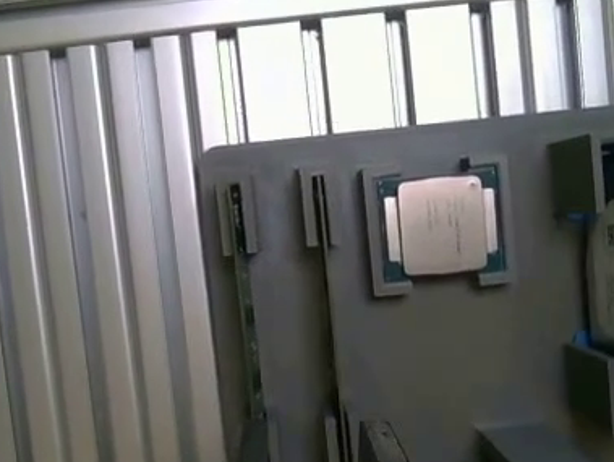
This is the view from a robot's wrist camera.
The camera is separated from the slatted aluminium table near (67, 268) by 0.30 meters.
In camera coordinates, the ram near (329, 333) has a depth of 0.29 meters.
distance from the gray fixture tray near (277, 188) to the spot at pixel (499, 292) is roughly 0.11 meters
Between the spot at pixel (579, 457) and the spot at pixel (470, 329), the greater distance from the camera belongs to the spot at pixel (470, 329).
